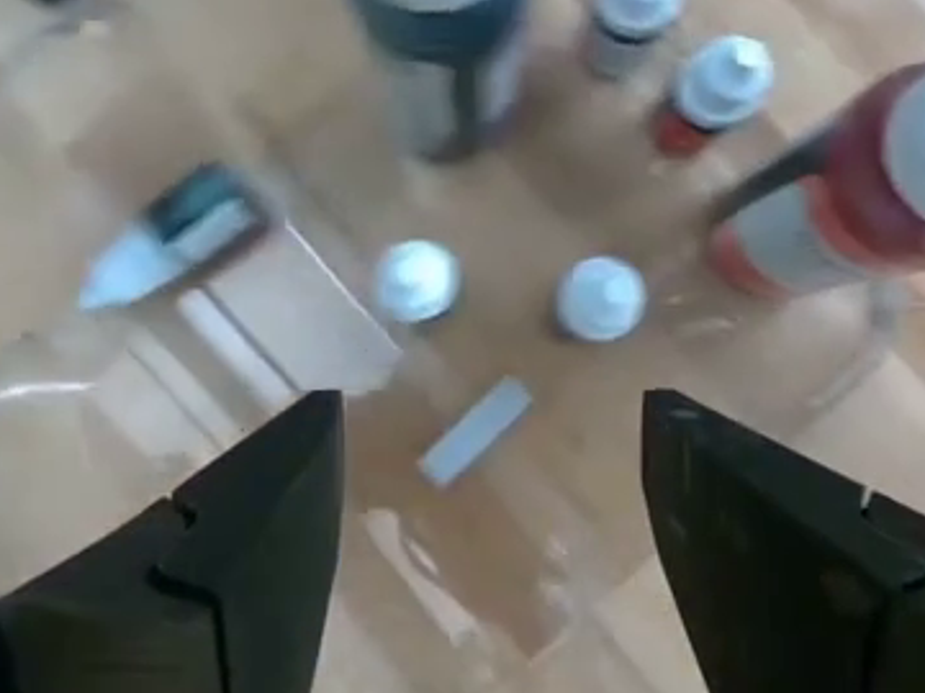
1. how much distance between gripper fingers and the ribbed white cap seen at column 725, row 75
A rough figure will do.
111mm
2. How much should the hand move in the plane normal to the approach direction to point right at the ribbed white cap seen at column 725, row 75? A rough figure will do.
right 55mm, then up 34mm
